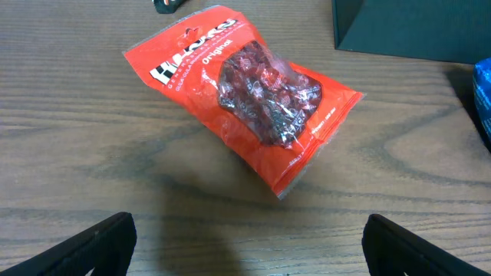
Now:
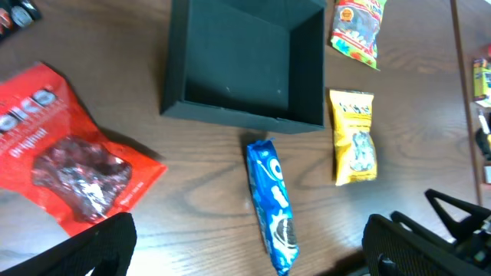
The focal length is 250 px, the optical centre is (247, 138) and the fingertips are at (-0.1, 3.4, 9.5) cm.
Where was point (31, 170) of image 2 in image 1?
[218, 81]
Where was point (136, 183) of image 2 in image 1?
[328, 108]
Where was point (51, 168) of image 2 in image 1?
[236, 76]
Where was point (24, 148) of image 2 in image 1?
[212, 55]
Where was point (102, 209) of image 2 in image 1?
[293, 130]
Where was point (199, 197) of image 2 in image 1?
[407, 149]
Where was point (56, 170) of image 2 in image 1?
[242, 78]
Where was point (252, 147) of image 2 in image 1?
[484, 66]
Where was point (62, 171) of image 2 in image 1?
[247, 80]
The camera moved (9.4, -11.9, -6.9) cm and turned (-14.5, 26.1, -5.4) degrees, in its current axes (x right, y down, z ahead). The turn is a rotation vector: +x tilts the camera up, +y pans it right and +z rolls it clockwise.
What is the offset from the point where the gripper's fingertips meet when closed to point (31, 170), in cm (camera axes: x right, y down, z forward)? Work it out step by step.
In image 1: (218, 81)
Lens distortion: small
Without the rotation = (218, 81) rotated by (14.5, -26.1, 5.4) degrees = (86, -21)
Shift in y = -21 - 170 = -191 px
Pixels from centre = -21 - 138 = -159 px
Depth = (focal length * move down - pixels from centre * move ahead) / shift = (250 * (-11.9) - (-159) * (-6.9)) / (-191) = (-2975 - 1097.1) / (-191) = -4072.1 / (-191) = 21.3 cm
Right of the camera: about -18.6 cm
Down from the camera: about 2.8 cm
From the fingertips = (right, down, depth) - fingertips = (-18.6, 2.8, 21.3) - (-0.1, 3.4, 9.5) = (-18.5, -0.6, 11.8) cm
Would the fingertips close on that exact spot? no
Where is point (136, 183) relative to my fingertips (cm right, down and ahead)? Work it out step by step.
In image 1: (328, 108)
Lens distortion: small
Without the rotation = (328, 108) rotated by (14.5, -26.1, 5.4) degrees = (218, 45)
Shift in y = 45 - 183 = -138 px
Pixels from centre = 45 - 138 = -93 px
Depth = (focal length * move down - pixels from centre * move ahead) / shift = (250 * (-11.9) - (-93) * (-6.9)) / (-138) = (-2975 - 641.7) / (-138) = -3616.7 / (-138) = 26.2 cm
Right of the camera = (x - centre x) * depth / focal length = (136 - 247) * 26.2 / 250 = -11.6 cm
Down from the camera = (y - centre y) * depth / focal length = (183 - 138) * 26.2 / 250 = 4.7 cm
From the fingertips = (right, down, depth) - fingertips = (-11.6, 4.7, 26.2) - (-0.1, 3.4, 9.5) = (-11.5, 1.3, 16.7) cm
Would the fingertips close on that exact spot? no
